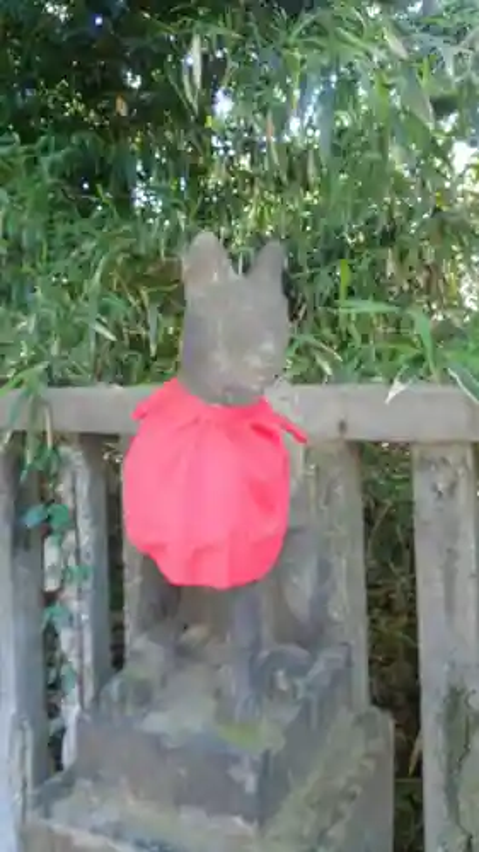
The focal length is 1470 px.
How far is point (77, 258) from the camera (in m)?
1.95
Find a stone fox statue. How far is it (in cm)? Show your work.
Pixel: (219, 454)
Opposite edges: (219, 242), (232, 713)
Apparent size = sqrt((232 - 219)**2 + (713 - 242)**2) = 471 px
True size ~ 49.3 cm
Depth = focal length * true size / apparent size = 1470 * 49.3 / 471 = 153.9 cm
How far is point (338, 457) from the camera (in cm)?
172.2
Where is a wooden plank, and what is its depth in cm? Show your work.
Pixel: (86, 580)
Opposite edges: (69, 764), (86, 437)
Apparent size = sqrt((86 - 69)**2 + (764 - 437)**2) = 327 px
True size ~ 42.2 cm
Depth = focal length * true size / apparent size = 1470 * 42.2 / 327 = 189.7 cm
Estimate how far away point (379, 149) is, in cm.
183.4
